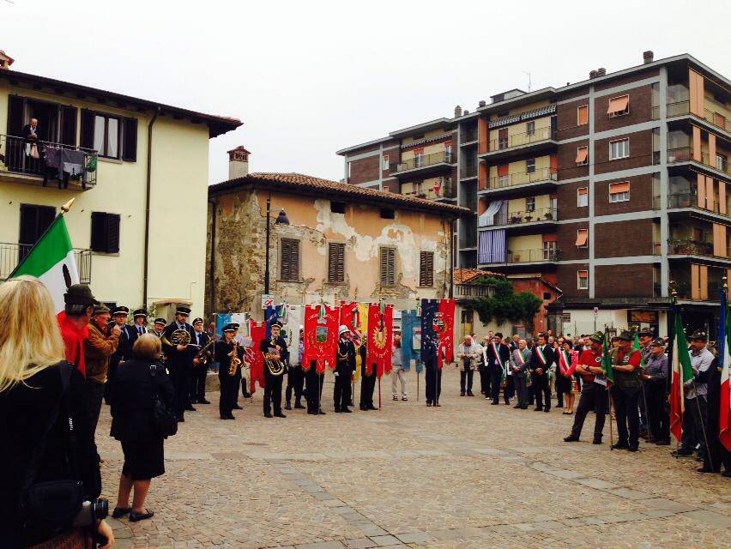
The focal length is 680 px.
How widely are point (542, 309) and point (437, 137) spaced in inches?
810

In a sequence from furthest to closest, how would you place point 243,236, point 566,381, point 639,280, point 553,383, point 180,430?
point 639,280 → point 243,236 → point 553,383 → point 566,381 → point 180,430

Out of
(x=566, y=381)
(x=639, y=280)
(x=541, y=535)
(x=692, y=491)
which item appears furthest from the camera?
(x=639, y=280)

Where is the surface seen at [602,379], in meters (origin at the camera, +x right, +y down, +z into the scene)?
(4.27, 1.89, 12.20)

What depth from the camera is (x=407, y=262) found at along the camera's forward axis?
118 feet

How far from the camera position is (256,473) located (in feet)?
28.5

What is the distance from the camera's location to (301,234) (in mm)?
31891

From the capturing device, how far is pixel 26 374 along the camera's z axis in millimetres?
2619

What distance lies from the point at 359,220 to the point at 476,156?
2583 cm

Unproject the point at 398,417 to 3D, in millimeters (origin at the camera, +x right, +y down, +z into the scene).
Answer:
(744, 3216, 15266)

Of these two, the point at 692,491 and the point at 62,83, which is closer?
the point at 692,491

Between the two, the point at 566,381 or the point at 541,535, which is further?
the point at 566,381

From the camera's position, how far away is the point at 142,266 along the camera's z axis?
1007 inches

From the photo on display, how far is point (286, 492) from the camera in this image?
7766mm

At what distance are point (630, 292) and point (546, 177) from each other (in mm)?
10752

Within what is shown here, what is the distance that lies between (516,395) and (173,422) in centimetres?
1366

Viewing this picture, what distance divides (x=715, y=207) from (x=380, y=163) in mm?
29695

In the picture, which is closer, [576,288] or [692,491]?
[692,491]

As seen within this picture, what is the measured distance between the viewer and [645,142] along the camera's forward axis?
145 ft

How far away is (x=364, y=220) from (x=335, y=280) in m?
3.54

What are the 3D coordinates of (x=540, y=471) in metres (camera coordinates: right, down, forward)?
(2.46, 2.76, 9.51)

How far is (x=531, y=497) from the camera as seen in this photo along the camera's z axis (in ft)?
26.2

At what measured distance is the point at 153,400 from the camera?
6.54m
